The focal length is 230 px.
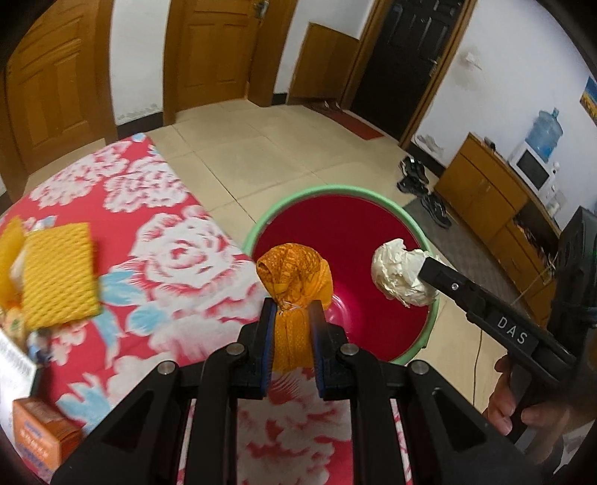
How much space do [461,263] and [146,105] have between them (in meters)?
2.24

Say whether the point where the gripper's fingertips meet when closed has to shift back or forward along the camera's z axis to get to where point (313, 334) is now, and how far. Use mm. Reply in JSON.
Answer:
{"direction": "back", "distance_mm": 40}

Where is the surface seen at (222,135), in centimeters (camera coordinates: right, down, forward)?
(-47.9, -73.1, 132.6)

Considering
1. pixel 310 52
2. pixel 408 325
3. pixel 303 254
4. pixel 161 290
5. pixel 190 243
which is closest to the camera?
pixel 303 254

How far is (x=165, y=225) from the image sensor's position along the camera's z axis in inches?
7.30

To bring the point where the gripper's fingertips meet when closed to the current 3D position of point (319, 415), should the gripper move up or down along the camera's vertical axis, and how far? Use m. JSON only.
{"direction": "down", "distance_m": 0.078}

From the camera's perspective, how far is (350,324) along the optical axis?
1.452ft

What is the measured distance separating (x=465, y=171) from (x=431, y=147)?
69.6 cm

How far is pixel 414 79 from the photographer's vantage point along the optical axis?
1.57m

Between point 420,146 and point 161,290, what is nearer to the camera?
point 161,290

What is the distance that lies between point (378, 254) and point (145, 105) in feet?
5.50

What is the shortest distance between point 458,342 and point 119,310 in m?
1.19

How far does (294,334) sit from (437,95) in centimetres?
230.2

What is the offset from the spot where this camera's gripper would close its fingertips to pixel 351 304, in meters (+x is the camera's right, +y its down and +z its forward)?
(0.115, 0.085, 0.324)

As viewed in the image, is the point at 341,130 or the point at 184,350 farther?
the point at 341,130

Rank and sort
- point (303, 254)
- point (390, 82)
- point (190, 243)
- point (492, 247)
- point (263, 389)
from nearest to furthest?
point (263, 389) → point (303, 254) → point (190, 243) → point (492, 247) → point (390, 82)

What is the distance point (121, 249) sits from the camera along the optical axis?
0.16m

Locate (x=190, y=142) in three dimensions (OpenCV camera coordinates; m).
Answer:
(-0.657, -0.653, 1.216)

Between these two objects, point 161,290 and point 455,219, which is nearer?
point 161,290

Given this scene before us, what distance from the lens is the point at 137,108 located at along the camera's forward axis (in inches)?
40.53

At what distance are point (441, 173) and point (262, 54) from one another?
6.360 feet

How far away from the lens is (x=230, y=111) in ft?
5.19

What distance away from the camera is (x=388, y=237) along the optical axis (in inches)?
12.70

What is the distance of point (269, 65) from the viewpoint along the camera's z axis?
4.836 ft

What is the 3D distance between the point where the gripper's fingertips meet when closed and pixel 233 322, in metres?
0.05

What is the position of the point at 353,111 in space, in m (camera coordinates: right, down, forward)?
(0.676, -1.596, 2.301)

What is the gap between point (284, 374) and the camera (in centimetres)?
13.6
